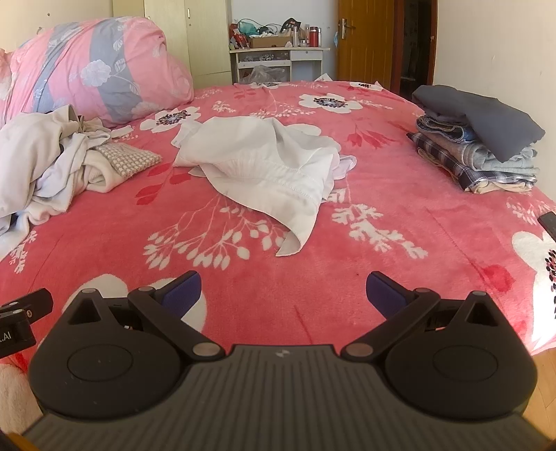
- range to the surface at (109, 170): 44 centimeters
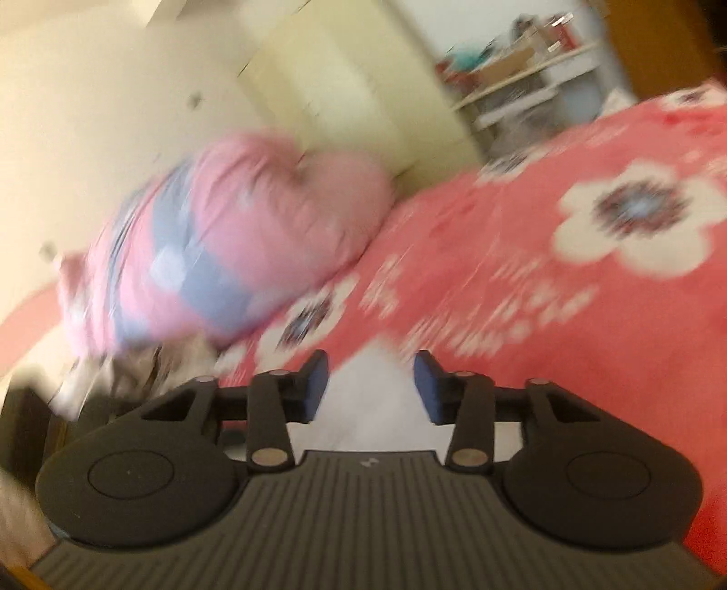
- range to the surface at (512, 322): 27 centimeters
